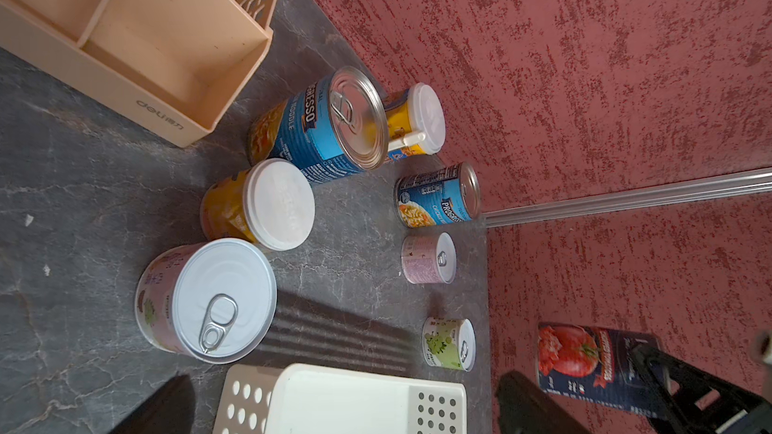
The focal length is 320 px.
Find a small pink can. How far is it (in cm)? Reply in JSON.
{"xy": [428, 252], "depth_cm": 48.8}
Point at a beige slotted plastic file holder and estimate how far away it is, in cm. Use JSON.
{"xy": [347, 431], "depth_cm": 35.9}
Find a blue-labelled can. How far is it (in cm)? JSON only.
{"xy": [438, 197], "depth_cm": 47.8}
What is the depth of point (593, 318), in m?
0.741
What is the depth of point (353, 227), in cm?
43.0
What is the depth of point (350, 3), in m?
0.464
